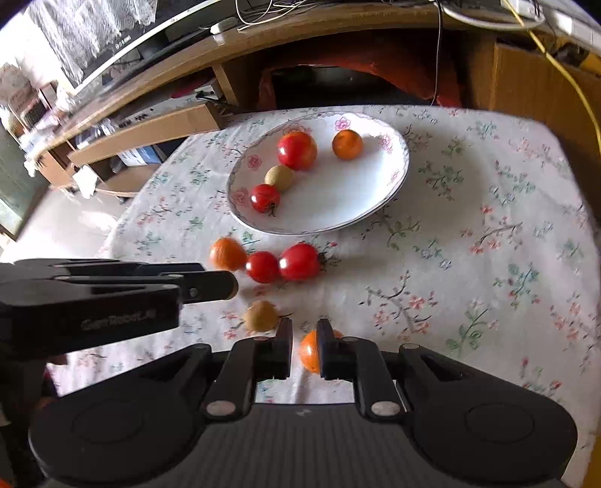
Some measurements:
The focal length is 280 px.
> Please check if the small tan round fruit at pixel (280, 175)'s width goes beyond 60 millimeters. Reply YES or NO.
NO.
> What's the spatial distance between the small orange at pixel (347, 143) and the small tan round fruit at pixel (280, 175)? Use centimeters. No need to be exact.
About 8 centimeters.
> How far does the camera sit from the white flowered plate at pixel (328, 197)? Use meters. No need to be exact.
About 0.27 meters.
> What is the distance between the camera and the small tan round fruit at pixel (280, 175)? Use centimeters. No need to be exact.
About 27 centimeters.
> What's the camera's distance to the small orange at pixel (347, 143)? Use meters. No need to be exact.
About 0.27 meters.
